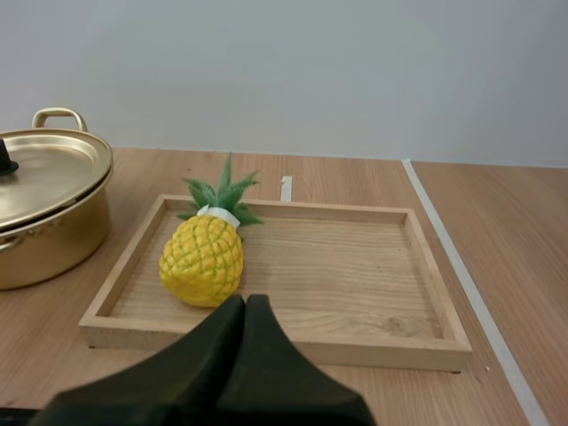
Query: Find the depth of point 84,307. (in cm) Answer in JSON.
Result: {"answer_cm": 26.7}
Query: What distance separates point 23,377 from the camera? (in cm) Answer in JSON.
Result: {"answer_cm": 22.2}
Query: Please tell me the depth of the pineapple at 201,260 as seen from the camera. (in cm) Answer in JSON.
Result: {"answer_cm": 22.9}
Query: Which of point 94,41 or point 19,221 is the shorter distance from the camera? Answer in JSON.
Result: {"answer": "point 19,221"}
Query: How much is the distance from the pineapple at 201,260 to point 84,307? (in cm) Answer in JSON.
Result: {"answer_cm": 11.7}
